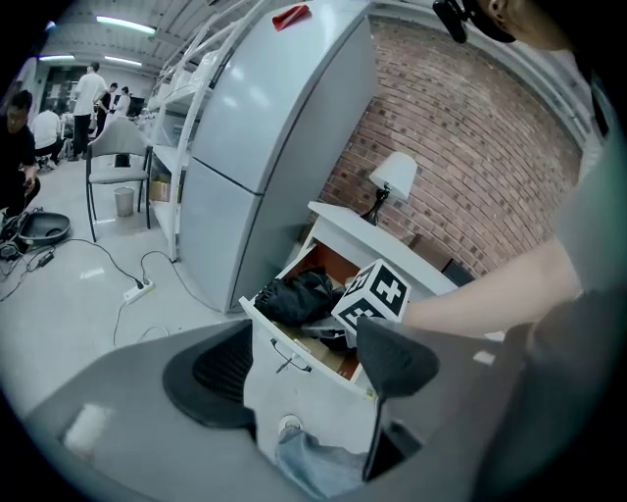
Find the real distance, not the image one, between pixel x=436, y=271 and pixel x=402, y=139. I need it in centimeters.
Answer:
76.5cm
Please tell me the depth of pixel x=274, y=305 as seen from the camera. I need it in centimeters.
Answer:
27.7cm
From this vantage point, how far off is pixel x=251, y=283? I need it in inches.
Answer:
30.8in
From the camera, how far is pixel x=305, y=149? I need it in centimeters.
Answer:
48.9cm
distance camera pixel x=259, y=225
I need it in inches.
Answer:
21.5in
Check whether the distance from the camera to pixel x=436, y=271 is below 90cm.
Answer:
yes
